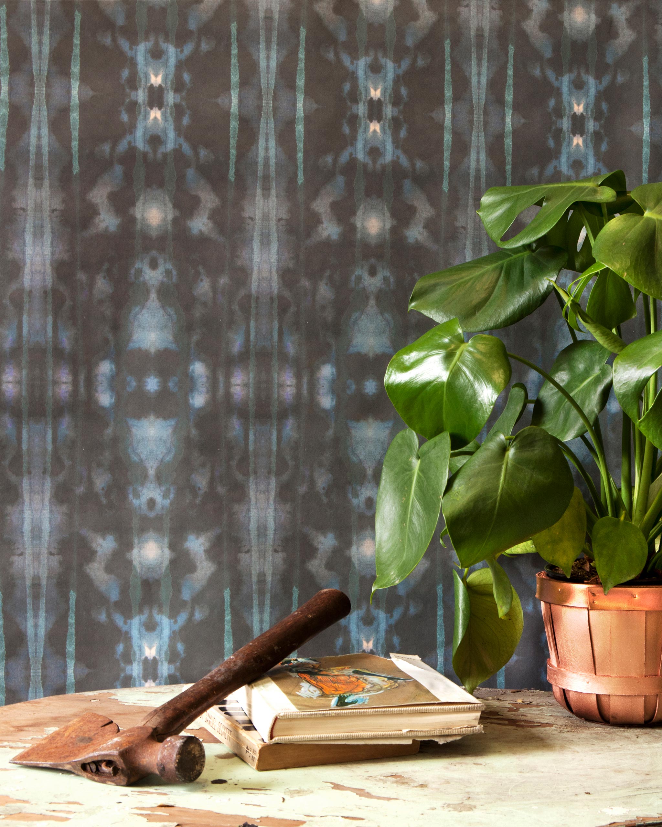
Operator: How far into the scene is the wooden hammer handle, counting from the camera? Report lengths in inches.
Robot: 39.4 inches from the camera.
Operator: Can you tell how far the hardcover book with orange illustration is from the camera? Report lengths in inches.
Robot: Maybe 38.5 inches.
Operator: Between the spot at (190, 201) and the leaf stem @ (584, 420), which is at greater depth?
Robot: the spot at (190, 201)
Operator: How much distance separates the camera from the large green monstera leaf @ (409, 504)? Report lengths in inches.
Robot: Maybe 40.0 inches.
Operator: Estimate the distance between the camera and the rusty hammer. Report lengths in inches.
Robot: The rusty hammer sits about 37.4 inches away.
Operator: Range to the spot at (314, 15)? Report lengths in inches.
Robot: 50.7 inches.
